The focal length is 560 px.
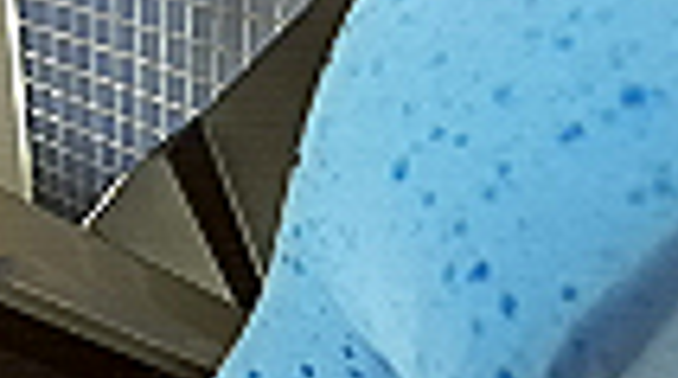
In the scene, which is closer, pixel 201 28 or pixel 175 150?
pixel 175 150

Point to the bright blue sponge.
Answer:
(566, 163)

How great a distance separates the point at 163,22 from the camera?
80.9cm

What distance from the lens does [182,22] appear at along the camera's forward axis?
79.0 centimetres

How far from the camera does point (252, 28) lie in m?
0.725

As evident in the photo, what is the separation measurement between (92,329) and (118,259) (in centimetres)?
3.8

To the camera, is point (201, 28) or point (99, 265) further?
point (201, 28)

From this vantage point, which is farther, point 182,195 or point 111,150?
point 111,150

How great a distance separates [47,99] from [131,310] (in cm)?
92.6

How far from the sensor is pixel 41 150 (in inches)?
43.00

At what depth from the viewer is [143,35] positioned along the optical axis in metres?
0.839

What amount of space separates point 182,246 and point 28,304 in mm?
249

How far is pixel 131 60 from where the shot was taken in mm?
873

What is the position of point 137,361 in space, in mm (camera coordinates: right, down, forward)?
(-92, 79, 263)

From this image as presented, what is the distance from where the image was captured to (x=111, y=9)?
0.860 metres

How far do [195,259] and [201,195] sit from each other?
0.055 metres

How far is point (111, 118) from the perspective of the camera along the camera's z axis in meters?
0.940

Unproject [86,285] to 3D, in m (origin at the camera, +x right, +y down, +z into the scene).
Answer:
(-0.101, 0.039, 0.231)
